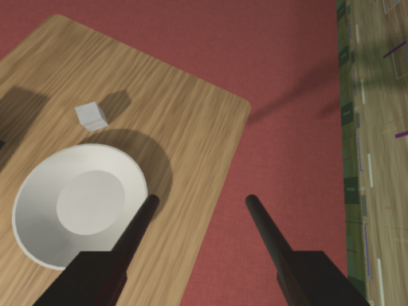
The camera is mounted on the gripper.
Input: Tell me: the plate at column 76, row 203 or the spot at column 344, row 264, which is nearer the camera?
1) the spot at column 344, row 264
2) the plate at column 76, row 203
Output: 2
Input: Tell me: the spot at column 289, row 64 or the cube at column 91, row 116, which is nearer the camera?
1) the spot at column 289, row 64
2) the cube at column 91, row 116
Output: 2
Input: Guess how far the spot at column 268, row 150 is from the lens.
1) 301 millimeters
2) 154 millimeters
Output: 1
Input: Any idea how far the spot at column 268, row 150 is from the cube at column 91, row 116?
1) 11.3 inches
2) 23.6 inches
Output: 1
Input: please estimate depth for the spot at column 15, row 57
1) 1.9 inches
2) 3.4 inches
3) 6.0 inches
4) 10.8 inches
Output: 4
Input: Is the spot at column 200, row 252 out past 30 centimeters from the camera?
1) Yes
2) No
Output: 2
